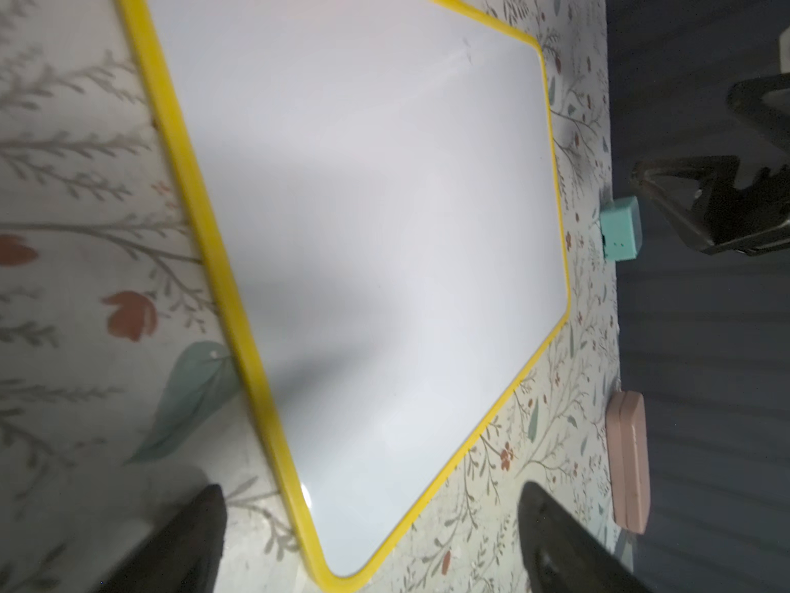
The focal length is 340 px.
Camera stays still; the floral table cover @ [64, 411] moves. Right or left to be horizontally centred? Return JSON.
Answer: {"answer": "right"}
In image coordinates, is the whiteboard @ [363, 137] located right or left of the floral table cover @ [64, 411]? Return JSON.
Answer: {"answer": "right"}
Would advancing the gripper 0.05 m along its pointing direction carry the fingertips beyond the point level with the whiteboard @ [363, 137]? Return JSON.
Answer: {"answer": false}
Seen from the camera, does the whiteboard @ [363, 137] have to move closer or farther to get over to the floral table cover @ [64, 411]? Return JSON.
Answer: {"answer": "closer"}
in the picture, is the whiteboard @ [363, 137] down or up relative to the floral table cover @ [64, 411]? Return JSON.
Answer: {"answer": "up"}
